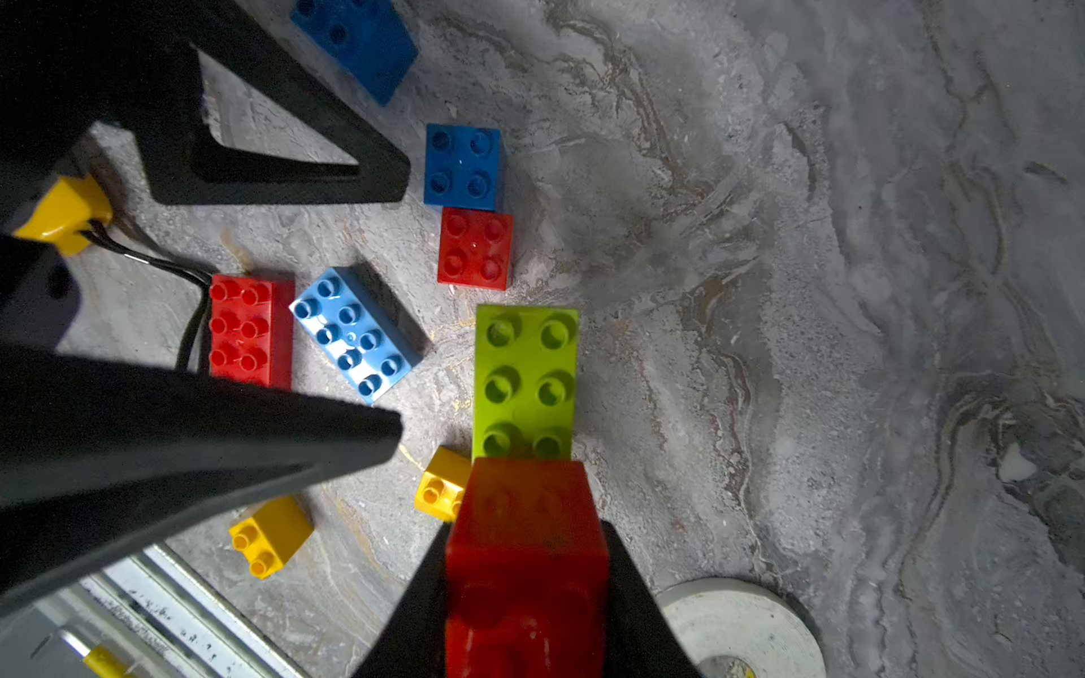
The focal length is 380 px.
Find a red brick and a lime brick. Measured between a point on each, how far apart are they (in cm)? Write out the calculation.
Red brick: at (525, 588), depth ≈ 7.4 cm
Lime brick: at (525, 375), depth ≈ 11.5 cm
Offset across the image ≈ 3.4 cm
Depth offset = 11.5 - 7.4 = 4.1 cm
Distance = √(offset across the image² + depth offset²) = √(3.4² + 4.1²) = 5.3 cm
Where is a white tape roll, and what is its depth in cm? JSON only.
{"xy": [741, 631], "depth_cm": 22.4}
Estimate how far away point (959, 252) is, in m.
0.198
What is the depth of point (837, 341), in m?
0.207
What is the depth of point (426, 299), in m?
0.212
